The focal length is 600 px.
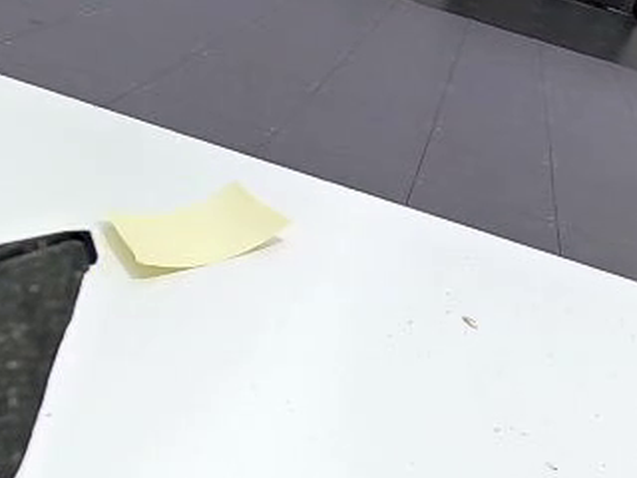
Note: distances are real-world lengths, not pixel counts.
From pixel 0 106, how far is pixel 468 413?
0.365 m

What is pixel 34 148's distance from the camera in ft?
1.338

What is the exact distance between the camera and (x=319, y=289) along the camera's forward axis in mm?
338

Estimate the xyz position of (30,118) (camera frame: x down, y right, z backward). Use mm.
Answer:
(-80, -185, -435)

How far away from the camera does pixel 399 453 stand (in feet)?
0.849

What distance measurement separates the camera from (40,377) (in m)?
0.090

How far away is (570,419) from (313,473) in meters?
0.133

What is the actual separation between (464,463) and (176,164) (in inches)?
10.60

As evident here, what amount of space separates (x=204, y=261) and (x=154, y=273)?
0.026 m

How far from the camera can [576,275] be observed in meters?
0.393

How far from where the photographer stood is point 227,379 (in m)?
0.278

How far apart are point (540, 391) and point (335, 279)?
0.420 feet

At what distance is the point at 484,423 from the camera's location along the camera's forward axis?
277 mm

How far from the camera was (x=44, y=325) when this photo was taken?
3.53 inches

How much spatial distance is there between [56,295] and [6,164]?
1.087ft

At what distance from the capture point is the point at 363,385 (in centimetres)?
28.7

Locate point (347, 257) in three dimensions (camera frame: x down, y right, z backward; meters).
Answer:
(0.011, 0.018, -0.365)

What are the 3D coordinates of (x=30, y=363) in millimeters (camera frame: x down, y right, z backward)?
(16, -37, -87)
